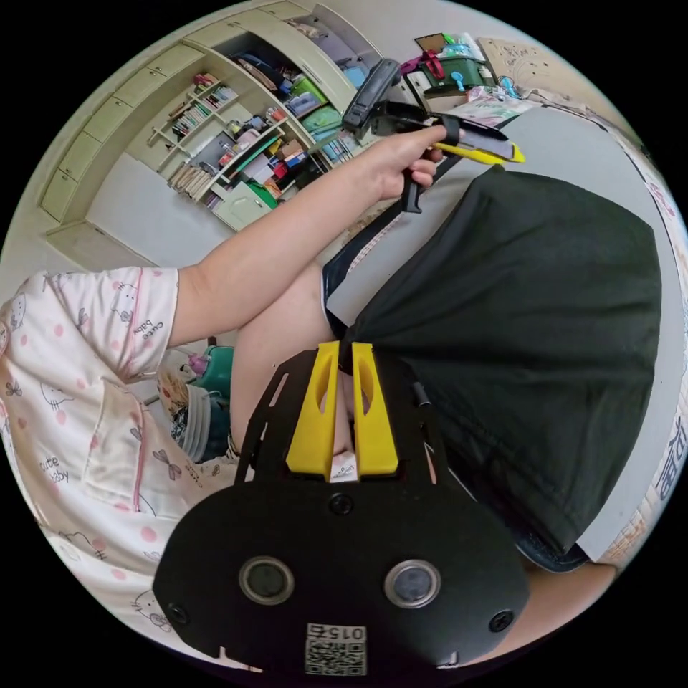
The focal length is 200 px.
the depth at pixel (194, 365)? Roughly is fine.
Roughly 116 cm.

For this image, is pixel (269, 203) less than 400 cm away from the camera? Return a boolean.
True

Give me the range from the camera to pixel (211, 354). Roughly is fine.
Looks like 122 cm.

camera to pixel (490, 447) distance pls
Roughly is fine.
Close to 13 cm.

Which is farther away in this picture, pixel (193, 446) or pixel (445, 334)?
It's pixel (193, 446).

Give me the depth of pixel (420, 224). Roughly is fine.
Somewhere near 27 cm.

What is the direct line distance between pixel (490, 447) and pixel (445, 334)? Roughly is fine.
Roughly 11 cm in a straight line.

